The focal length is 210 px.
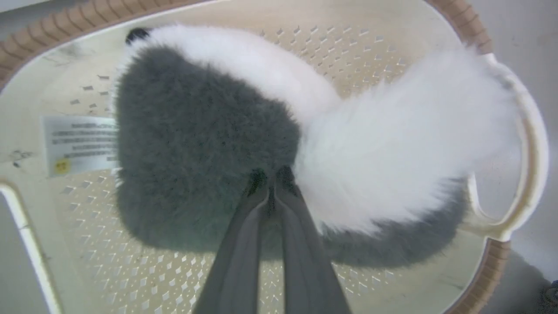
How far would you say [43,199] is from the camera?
0.430 ft

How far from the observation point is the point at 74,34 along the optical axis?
112mm

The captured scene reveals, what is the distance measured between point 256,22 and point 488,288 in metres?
0.230

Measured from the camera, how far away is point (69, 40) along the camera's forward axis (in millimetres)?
113

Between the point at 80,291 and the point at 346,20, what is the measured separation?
26.3 cm

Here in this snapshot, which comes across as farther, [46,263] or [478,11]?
[478,11]

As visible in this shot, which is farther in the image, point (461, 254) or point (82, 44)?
point (461, 254)

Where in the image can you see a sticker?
[80, 143]

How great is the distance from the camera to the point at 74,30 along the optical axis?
0.110 m

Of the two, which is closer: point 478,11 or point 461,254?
point 461,254

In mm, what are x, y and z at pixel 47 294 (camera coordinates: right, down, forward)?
(-141, 88, 121)

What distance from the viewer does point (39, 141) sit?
0.130 metres

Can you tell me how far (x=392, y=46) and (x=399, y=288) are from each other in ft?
0.612

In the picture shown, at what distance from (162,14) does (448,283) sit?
254mm

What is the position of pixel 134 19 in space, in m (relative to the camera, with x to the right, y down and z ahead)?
(-0.080, -0.075, 0.116)

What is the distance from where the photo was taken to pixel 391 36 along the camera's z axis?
15.1cm

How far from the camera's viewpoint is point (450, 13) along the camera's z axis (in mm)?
121

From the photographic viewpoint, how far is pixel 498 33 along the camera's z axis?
28.5 centimetres
